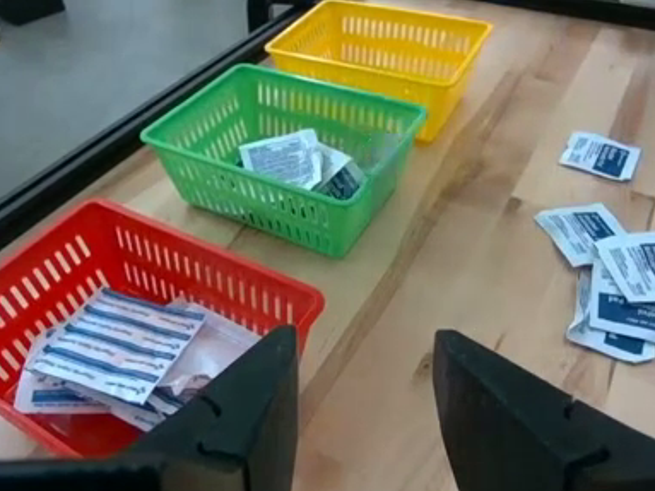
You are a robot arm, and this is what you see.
more distant of the red basket at x=120, y=336 / pixel x=70, y=59: Pixel x=70, y=59.
distance camera to pixel x=322, y=98: 39 cm.
the red basket at x=120, y=336 to pixel x=623, y=349 straight line: 25 cm.
pixel x=120, y=274 vs pixel x=91, y=170 nearer: Pixel x=120, y=274.
pixel x=621, y=43 depth from viewpoint: 54 cm.
